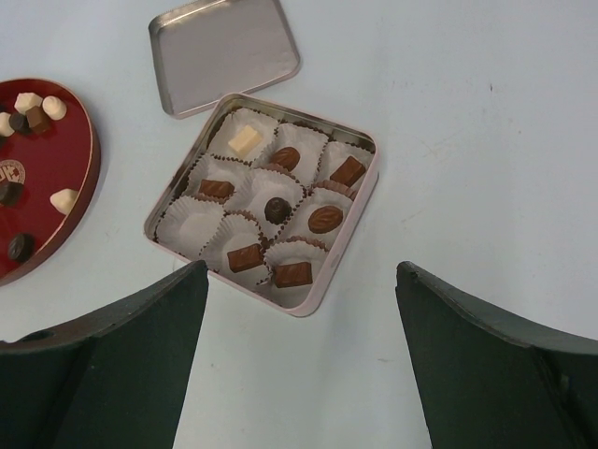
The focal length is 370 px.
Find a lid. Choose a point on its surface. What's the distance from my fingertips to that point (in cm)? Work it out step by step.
Where the fingertips would meet: pixel (300, 268), depth ≈ 14.9 cm
Lid: pixel (224, 51), depth ≈ 48.2 cm
Forward = object depth - fingertip depth = 48.2 - 14.9 = 33.3 cm
Right of the fingertips ≈ -10.3 cm
Down from the fingertips ≈ -24.9 cm
Distance = sqrt(forward^2 + right^2 + down^2) = sqrt(33.3^2 + (-10.3)^2 + (-24.9)^2) = 42.8 cm
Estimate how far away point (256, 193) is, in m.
0.39
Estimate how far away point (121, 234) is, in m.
0.42
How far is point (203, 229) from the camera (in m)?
0.39
